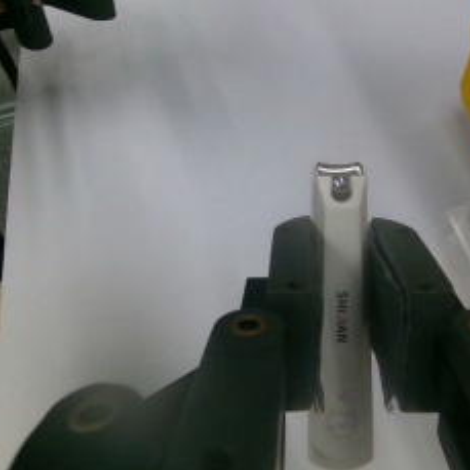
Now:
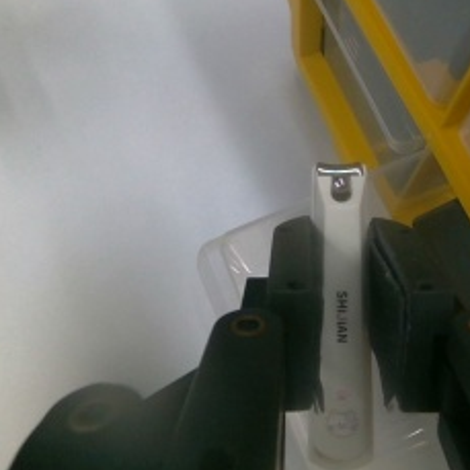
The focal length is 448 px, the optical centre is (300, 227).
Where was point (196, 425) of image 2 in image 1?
on the gripper
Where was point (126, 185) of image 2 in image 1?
[293, 189]
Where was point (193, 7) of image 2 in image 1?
[362, 48]
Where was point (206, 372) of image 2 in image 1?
on the gripper
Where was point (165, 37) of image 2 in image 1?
[335, 70]
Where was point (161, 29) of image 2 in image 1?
[331, 63]
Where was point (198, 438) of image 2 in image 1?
on the gripper
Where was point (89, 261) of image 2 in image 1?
[252, 253]
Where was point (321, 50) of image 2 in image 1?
out of view
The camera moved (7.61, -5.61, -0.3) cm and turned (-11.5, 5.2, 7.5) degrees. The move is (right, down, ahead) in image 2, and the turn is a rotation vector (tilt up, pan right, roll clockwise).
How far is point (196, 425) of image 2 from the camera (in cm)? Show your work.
Same point in image 1: it moves with the camera, so can't triangulate
Estimated depth ≈ 5.1 cm
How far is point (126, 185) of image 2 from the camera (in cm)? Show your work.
Same point in image 1: (293, 189)
Lens distortion: small
With the camera's turn undone = (293, 189) rotated by (11.5, -5.2, -7.5) degrees = (240, 99)
Shift in x = 240 - 126 = 114 px
Pixels from centre = 240 - 300 = -60 px
Depth = (focal length × move right - pixels from centre × move ahead) / shift = (448 × 7.61 - (-60) × (-0.3)) / 114 = (3409.28 - 18) / 114 = 3391.28 / 114 = 29.7 cm
